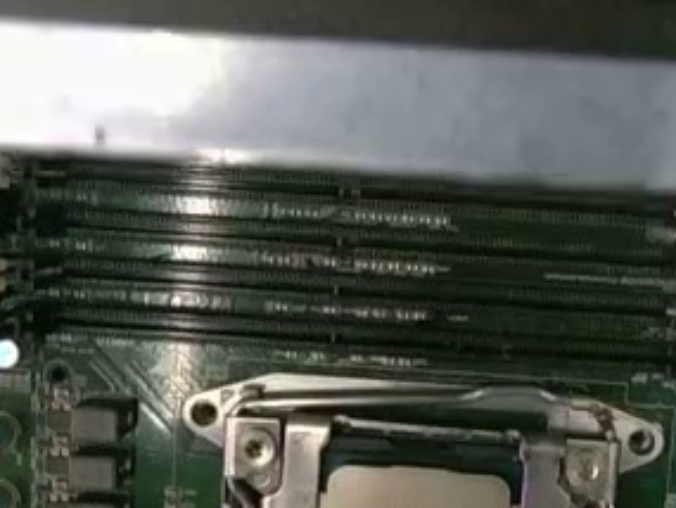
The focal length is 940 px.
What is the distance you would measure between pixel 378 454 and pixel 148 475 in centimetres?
5.2

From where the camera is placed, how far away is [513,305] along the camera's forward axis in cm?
19.7

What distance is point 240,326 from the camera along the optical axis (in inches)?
8.06

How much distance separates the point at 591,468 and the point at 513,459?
0.017 m

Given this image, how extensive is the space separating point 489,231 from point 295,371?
0.169 ft

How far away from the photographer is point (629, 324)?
19.4 cm

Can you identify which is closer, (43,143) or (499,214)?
(43,143)

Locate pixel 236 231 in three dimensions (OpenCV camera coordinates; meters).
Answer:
(-0.021, -0.005, 0.203)

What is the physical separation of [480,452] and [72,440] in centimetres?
8.8

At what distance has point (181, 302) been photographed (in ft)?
0.677

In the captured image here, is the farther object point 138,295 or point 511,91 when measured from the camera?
point 138,295

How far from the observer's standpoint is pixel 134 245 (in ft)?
0.675

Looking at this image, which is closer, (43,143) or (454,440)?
(43,143)

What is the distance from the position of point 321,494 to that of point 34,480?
2.53 inches

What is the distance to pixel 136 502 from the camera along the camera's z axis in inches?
8.36

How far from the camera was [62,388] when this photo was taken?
0.212 meters

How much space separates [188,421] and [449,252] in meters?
0.067

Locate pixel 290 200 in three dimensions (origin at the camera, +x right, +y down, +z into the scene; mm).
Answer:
(-10, -11, 201)

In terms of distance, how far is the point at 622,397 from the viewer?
0.648ft

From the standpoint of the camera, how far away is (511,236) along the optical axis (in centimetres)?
19.6

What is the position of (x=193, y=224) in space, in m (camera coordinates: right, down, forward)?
(-0.030, -0.006, 0.204)
